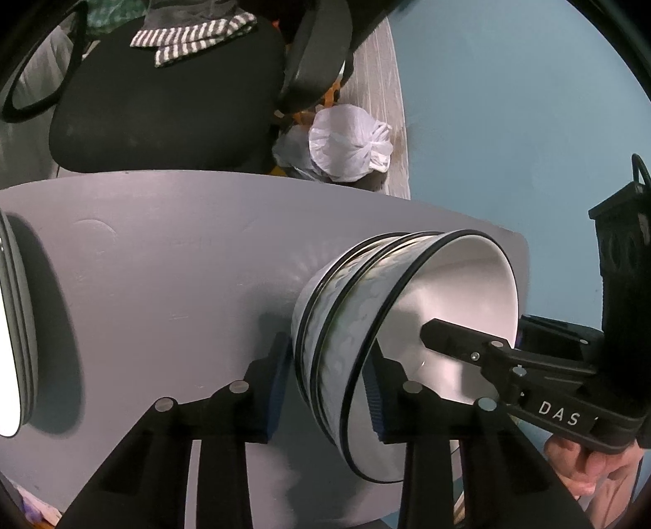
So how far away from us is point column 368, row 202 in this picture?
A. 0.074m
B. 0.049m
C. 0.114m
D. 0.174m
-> D
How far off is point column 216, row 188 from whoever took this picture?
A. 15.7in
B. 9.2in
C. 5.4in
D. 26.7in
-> C
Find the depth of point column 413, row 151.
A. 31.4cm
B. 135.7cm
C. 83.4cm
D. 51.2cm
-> D
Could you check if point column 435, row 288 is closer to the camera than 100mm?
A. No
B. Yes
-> A
